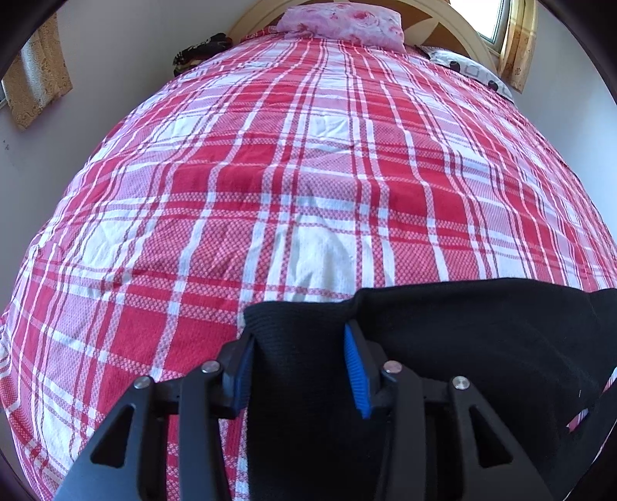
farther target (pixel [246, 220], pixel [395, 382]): pixel [246, 220]
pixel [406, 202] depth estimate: 16.3 cm
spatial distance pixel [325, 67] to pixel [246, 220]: 43.9 cm
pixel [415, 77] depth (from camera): 41.6 cm
